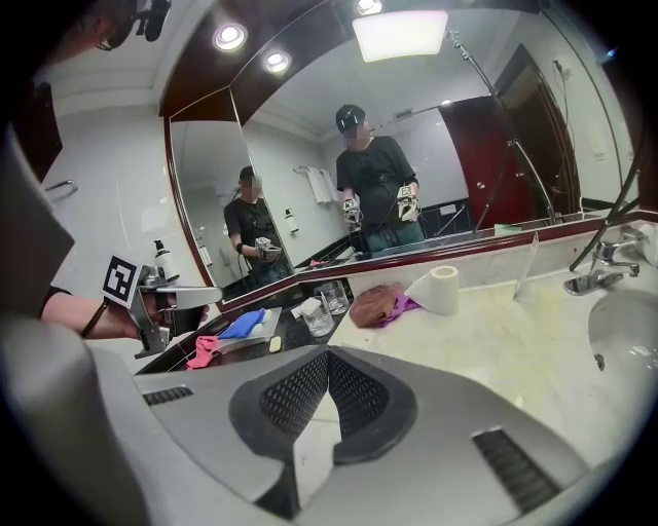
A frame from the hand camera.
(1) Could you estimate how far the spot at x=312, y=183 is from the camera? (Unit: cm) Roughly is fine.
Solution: 135 cm.
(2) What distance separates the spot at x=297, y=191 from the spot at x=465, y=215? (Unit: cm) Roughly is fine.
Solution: 236 cm.
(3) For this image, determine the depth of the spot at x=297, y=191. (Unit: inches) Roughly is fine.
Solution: 47 in.
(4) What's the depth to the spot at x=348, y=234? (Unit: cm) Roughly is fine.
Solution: 188 cm.
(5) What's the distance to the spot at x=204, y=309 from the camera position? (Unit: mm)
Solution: 226 mm.
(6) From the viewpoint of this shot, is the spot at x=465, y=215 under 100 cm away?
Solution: No.
